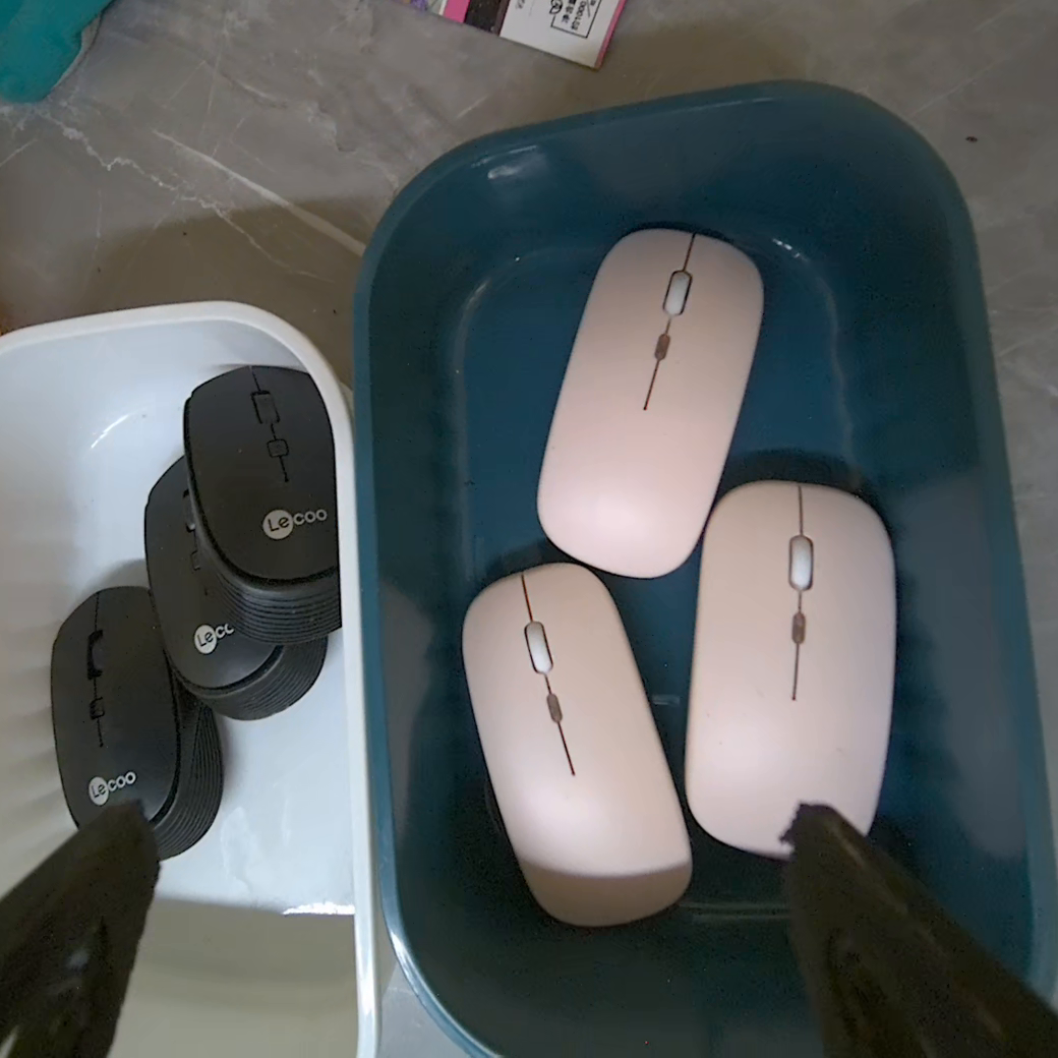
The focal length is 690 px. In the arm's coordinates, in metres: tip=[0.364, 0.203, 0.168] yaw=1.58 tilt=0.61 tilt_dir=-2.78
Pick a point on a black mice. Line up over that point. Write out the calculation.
Black mice: pixel (136, 733)
Where the gripper would land: (542, 658)
Error right in the picture ≈ -0.148 m
Error up in the picture ≈ -0.032 m
Picture right, in the arm's axes = (cos(yaw), sin(yaw)) = (cos(1.58), sin(1.58)) = (-0.009, 1.000)
Picture up, in the arm's axes = (-sin(yaw), cos(yaw)) = (-1.000, -0.009)
Move = error right × picture right + error up × picture up = -0.148 × (-0.009, 1.000) + (-0.032) × (-1.000, -0.009) = (0.033, -0.148) m
Goal = tip + move = (0.364, 0.203) + (0.033, -0.148) = (0.397, 0.055) m
Length of the move = √(0.033² + (-0.148)²) = 0.152 m
Lined up already (within 0.02 m)? 0.152 ≥ 0.02, so no
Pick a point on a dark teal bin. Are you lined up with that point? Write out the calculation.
Dark teal bin: pixel (787, 170)
Where the gripper would land: (542, 658)
Error right in the picture ≈ 0.076 m
Error up in the picture ≈ 0.139 m
Picture right, in the arm's axes = (cos(yaw), sin(yaw)) = (cos(1.58), sin(1.58)) = (-0.009, 1.000)
Picture up, in the arm's axes = (-sin(yaw), cos(yaw)) = (-1.000, -0.009)
Move = error right × picture right + error up × picture up = 0.076 × (-0.009, 1.000) + 0.139 × (-1.000, -0.009) = (-0.140, 0.075) m
Goal = tip + move = (0.364, 0.203) + (-0.140, 0.075) = (0.224, 0.278) m
Length of the move = √((-0.140)² + 0.075²) = 0.159 m
Lined up (within 0.02 m)? 0.159 ≥ 0.02, so no
